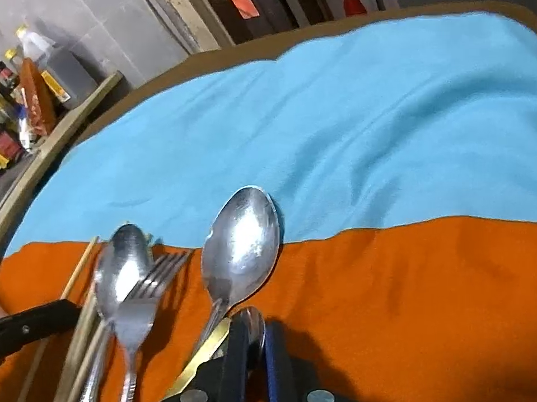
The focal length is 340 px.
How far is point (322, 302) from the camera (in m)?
0.13
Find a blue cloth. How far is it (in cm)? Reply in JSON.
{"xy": [414, 120], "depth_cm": 14.5}
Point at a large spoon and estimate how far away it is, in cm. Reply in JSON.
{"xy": [239, 254], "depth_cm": 16.0}
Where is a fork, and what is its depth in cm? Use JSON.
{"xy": [134, 319], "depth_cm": 15.3}
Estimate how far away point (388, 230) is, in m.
0.13
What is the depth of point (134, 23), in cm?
57.1
